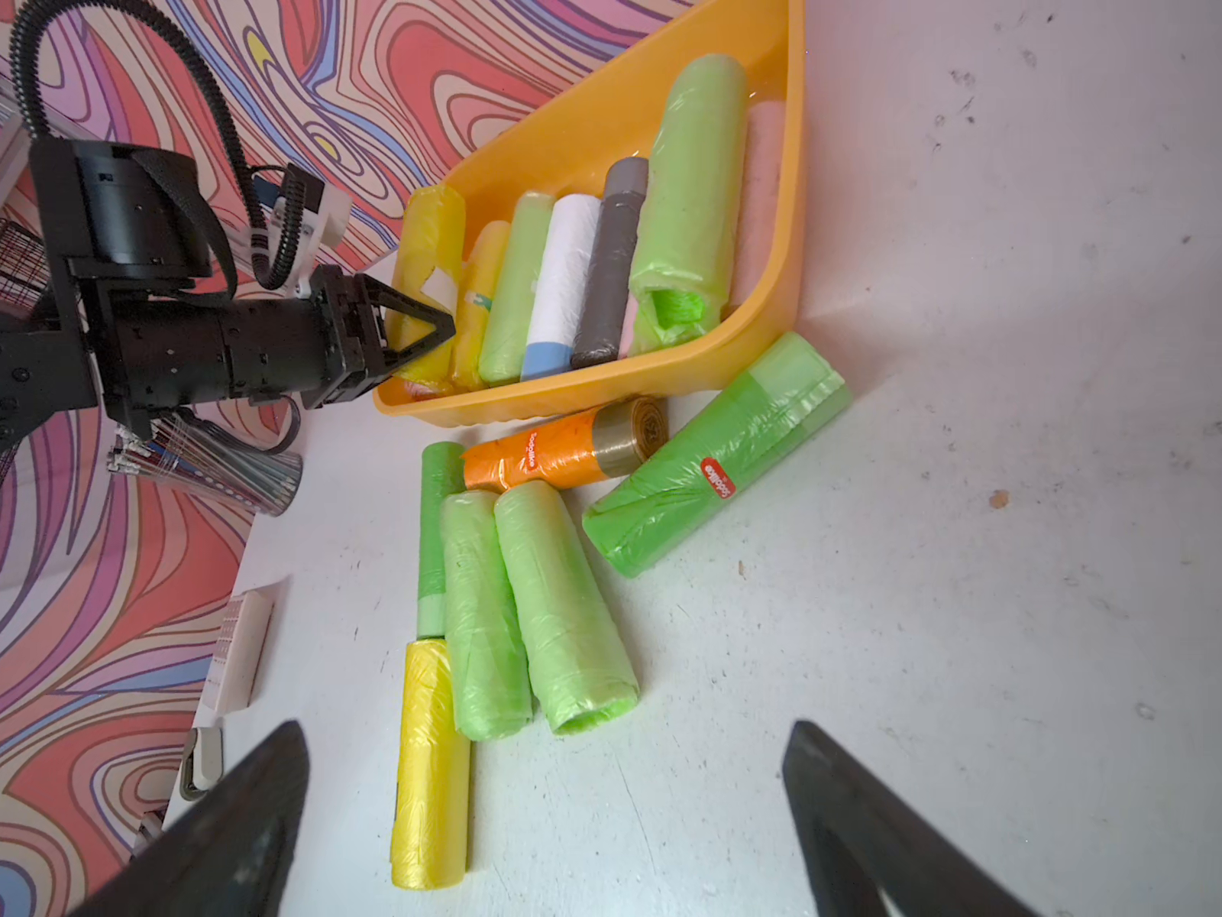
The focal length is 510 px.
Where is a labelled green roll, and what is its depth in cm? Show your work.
Pixel: (716, 456)
Edges: (605, 558), (826, 361)
Size in pixels = √((826 - 605)² + (558 - 361)²) = 296 px
Real size ≈ 14.2 cm
Distance = focal length × real size / size in pixels = 510 × 14.2 / 296 = 24.5 cm
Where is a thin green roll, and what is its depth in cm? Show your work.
Pixel: (433, 540)
Edges: (437, 638), (443, 441)
Size in pixels = √((443 - 437)² + (638 - 441)²) = 197 px
Real size ≈ 14.3 cm
Distance = focal length × real size / size in pixels = 510 × 14.3 / 197 = 37.0 cm
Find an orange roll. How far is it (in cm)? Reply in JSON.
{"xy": [551, 452], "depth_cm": 34.0}
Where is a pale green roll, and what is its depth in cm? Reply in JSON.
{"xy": [517, 284], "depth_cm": 41.2}
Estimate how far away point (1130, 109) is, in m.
0.233
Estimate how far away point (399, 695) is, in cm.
41.9
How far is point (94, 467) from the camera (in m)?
0.649
